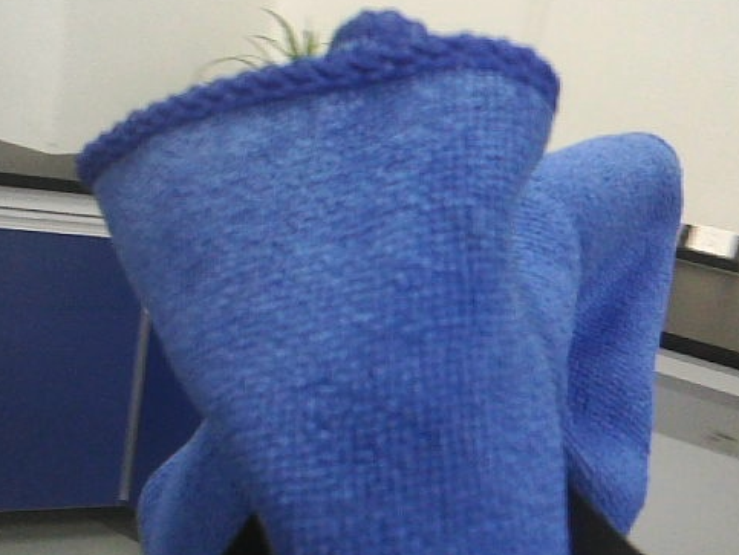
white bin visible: N.
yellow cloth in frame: N.
